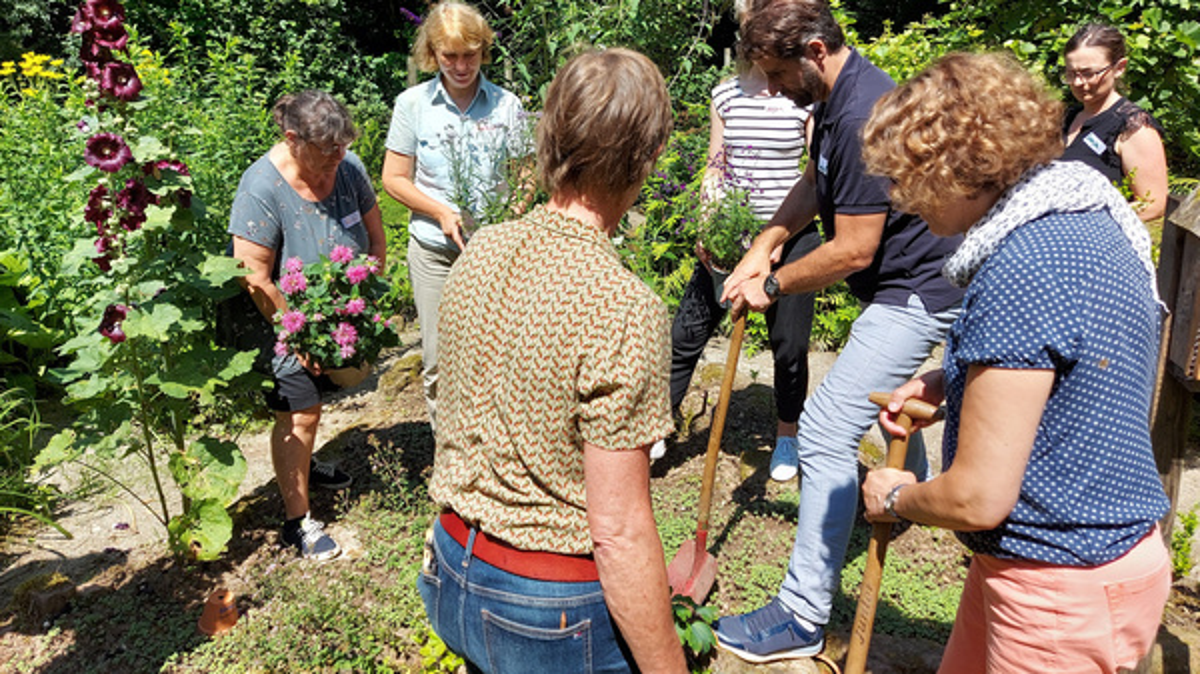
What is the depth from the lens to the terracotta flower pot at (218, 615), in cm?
307.5
